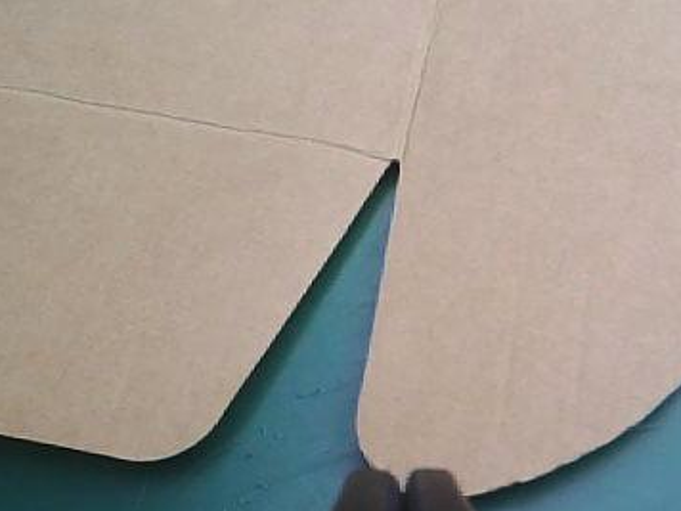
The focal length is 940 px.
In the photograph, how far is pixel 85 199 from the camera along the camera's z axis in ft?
0.784

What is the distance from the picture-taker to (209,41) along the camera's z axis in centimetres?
26.0

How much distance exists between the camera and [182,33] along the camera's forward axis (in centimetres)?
26.3

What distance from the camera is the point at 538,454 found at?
0.203 meters

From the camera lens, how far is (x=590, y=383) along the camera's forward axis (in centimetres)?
20.9
